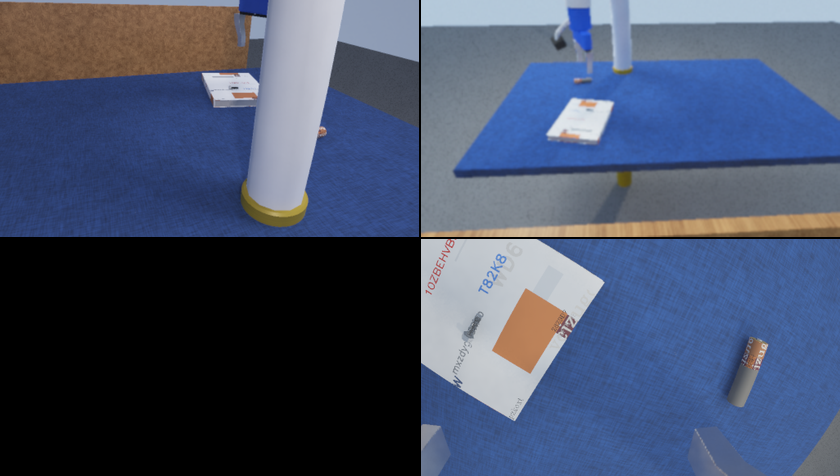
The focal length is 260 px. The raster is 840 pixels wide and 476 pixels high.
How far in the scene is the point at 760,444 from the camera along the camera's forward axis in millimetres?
311

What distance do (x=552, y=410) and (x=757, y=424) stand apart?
0.812 feet

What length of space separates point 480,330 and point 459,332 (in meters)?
0.021

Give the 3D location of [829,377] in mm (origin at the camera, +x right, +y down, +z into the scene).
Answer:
(288, 27, 294)

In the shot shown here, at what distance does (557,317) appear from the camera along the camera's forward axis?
0.193 m

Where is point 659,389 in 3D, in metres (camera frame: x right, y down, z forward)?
(0.029, 0.032, 0.252)

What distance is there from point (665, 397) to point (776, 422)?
0.174 meters

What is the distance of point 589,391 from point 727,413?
0.159 metres

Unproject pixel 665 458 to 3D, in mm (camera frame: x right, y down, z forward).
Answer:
(44, 119, 289)

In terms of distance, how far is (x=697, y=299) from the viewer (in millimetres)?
225

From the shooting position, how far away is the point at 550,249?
0.173 m

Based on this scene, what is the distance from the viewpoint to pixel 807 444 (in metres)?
0.338

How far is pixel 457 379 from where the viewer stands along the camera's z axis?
196 mm

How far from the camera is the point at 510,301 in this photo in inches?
7.15

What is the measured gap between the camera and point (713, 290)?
224 mm

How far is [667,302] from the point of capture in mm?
222
